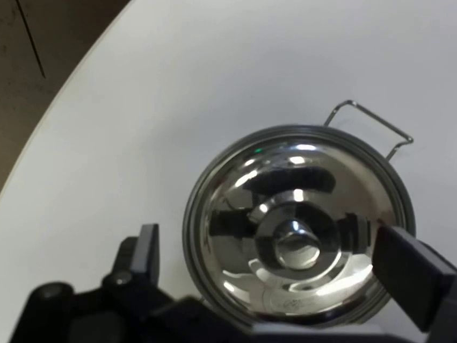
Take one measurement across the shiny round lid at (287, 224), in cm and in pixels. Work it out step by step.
Physical size ≈ 9.6 cm
Edges: (184, 222), (413, 227)
Size in the image = √((413 − 184)² + (227 − 222)²) = 229 px
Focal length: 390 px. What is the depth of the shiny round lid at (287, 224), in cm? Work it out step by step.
Depth = focal length × physical size / size in the image = 390 × 9.6 / 229 = 16.3 cm
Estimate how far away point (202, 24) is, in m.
0.206
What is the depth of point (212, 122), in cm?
21.4
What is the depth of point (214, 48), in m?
0.207
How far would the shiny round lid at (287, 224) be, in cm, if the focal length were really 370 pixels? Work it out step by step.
Depth = focal length × physical size / size in the image = 370 × 9.6 / 229 = 15.5 cm
